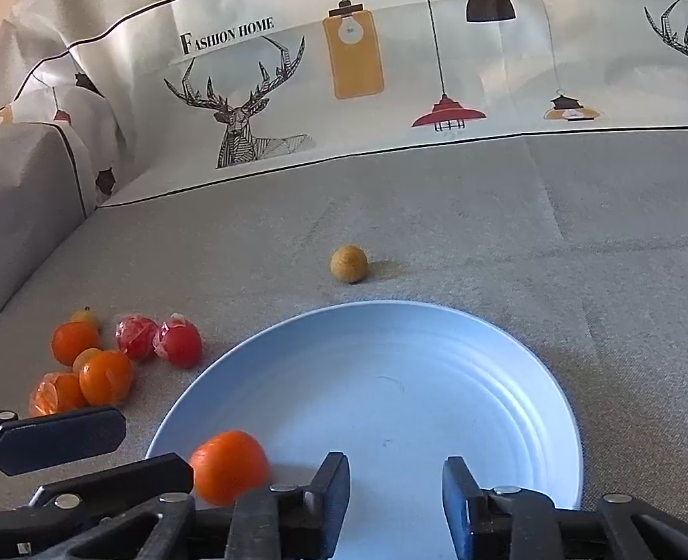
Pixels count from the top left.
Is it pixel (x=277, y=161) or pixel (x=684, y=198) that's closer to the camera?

pixel (x=684, y=198)

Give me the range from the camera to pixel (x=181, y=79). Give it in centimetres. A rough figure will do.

60 centimeters

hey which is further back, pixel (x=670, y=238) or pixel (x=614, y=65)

pixel (x=614, y=65)

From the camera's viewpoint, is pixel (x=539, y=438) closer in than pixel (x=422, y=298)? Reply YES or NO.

YES

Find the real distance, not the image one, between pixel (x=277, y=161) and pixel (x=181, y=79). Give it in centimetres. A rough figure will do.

21 centimeters

